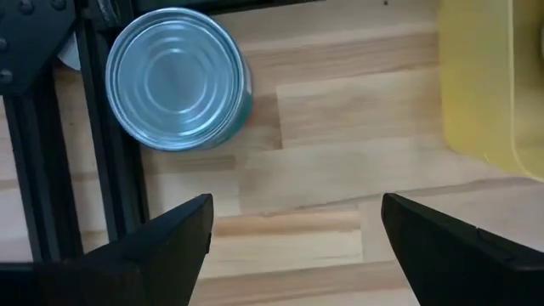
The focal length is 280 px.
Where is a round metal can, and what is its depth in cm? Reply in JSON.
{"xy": [178, 75], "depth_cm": 15.7}
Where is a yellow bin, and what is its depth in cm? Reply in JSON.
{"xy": [491, 63], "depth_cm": 12.9}
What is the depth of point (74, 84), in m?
0.194
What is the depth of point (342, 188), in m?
0.191
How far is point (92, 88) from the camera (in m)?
0.175
